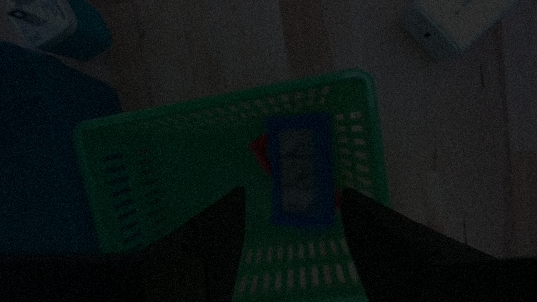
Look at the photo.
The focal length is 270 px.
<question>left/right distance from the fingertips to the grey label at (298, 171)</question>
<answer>Right by 0.006 m.</answer>
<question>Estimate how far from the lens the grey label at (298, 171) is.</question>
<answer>~0.157 m.</answer>
